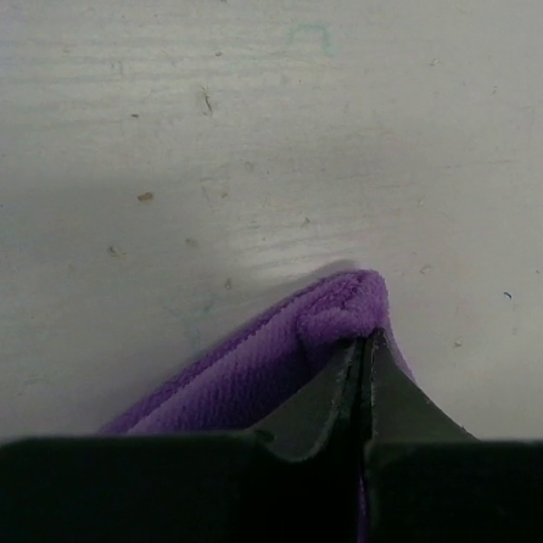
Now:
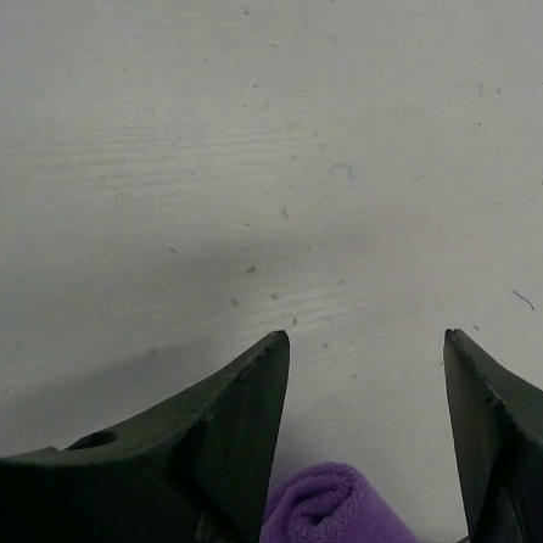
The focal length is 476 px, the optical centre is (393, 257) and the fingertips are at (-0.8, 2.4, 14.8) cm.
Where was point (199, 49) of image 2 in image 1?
out of view
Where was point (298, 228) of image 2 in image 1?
[233, 129]
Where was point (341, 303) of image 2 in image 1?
[307, 257]
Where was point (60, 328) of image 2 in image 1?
out of view
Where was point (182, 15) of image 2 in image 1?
out of view
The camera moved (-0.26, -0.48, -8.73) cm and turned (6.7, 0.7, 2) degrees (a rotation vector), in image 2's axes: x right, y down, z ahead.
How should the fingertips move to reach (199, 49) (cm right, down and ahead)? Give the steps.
Same point in image 1: out of view, so can't triangulate
Estimated depth ≈ 19.1 cm
Right of the camera = (x - centre x) · depth / focal length = (199 - 393) · 19.1 / 476 = -7.8 cm
Down from the camera = (y - centre y) · depth / focal length = (49 - 257) · 19.1 / 476 = -8.3 cm
From the fingertips = (right, down, depth) - fingertips = (-7.8, -8.3, 19.1) - (-0.8, 2.4, 14.8) = (-7.0, -10.7, 4.3) cm
Is that point where the fingertips would close? no
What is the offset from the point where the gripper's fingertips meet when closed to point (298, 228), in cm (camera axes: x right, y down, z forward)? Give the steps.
Same point in image 1: (233, 129)
Lens distortion: small
Corrected for the turn = (233, 129) rotated by (-6.7, -0.7, -2) degrees = (227, 192)
Disparity in x = 227 - 298 = -71 px
Pixels from centre = 227 - 393 = -166 px
Depth = (focal length · move right - pixels from centre · move ahead) / disparity = (476 · (-0.26) - (-166) · (-8.73)) / (-71) = (-123.76 - 1449.18) / (-71) = -1572.94 / (-71) = 22.2 cm
Right of the camera = (x - centre x) · depth / focal length = (298 - 393) · 22.2 / 476 = -4.4 cm
Down from the camera = (y - centre y) · depth / focal length = (228 - 257) · 22.2 / 476 = -1.4 cm
From the fingertips = (right, down, depth) - fingertips = (-4.4, -1.4, 22.2) - (-0.8, 2.4, 14.8) = (-3.6, -3.8, 7.4) cm
Is that point where the fingertips would close? no
